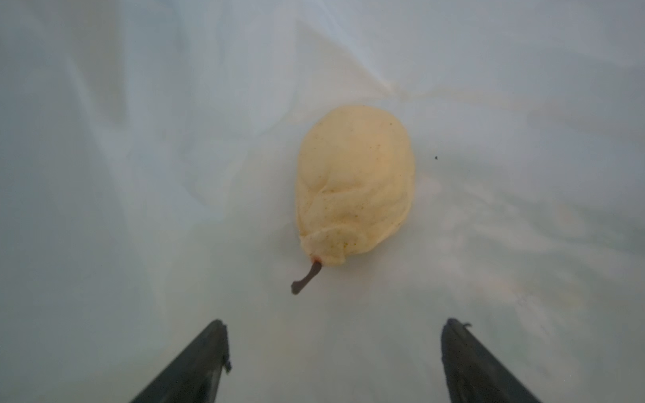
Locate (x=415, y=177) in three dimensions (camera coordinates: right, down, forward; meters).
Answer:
(0.066, -0.016, 0.183)

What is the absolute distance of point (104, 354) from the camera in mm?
163

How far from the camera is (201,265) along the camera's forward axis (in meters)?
0.179

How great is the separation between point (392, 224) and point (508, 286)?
71 mm

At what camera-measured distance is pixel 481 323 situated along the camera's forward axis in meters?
0.139

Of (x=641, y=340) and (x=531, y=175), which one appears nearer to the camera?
(x=641, y=340)

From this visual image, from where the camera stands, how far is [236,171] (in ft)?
0.692

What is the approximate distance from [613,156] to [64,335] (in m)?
0.363

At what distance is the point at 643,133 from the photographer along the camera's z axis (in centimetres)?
17.1

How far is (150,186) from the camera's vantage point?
218 millimetres

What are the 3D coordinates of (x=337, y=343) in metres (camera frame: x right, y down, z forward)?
(0.008, 0.070, 0.146)

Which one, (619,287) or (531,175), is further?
(531,175)

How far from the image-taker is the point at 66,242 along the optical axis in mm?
204

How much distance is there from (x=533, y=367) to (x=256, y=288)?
14.7cm

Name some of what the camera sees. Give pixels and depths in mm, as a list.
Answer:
- beige pear-like fruit (355, 186): 131 mm

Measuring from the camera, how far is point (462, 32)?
251 mm

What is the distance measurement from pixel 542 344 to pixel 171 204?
24.3 cm

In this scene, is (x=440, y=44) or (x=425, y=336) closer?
(x=425, y=336)
